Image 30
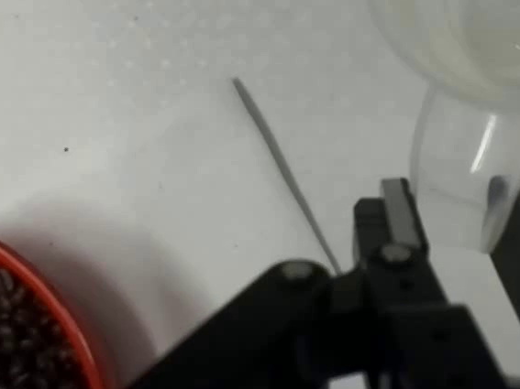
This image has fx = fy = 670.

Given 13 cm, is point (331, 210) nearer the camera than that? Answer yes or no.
no

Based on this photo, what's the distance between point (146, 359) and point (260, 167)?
I'd say 9.3 cm.

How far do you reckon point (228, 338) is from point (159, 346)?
roughly 18.7 cm

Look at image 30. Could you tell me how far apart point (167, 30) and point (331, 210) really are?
Best guess: 10.0 cm.

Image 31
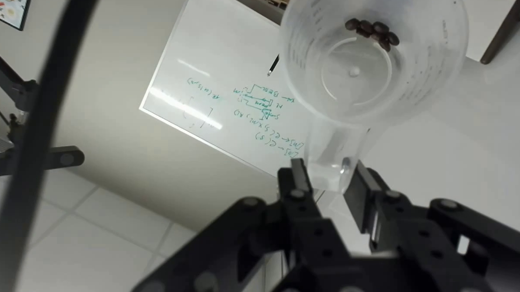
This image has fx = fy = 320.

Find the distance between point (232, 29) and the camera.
Approximately 193.0 cm.

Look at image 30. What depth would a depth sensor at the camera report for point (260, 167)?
Point (260, 167) sits about 26.6 cm away.

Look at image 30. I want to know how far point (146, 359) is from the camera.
About 28.7 cm.

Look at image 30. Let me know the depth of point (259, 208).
About 26.7 cm.

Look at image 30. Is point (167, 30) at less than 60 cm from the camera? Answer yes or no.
yes

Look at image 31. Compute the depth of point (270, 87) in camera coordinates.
About 205.6 cm.

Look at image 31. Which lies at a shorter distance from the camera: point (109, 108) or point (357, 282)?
That would be point (357, 282).

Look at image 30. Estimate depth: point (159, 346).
It's roughly 28.5 cm from the lens.

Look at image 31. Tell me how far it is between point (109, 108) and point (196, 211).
approx 103.5 cm

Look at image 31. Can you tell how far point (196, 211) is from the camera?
About 262.9 cm from the camera.

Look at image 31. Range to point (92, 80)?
The camera is 223.3 cm from point (92, 80).

